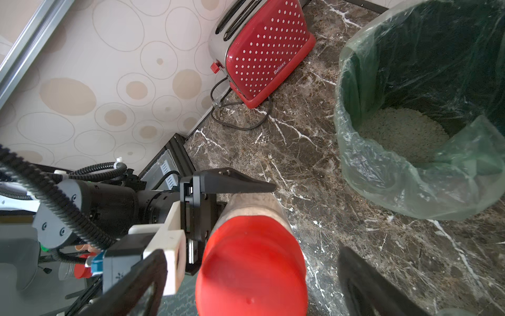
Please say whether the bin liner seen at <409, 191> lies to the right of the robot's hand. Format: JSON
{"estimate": true}
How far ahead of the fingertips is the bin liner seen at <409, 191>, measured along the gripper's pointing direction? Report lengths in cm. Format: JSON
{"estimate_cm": 8.0}
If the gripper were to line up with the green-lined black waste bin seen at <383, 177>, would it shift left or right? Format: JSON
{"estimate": "right"}
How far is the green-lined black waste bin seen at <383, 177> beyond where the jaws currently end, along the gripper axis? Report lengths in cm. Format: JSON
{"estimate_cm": 10.1}
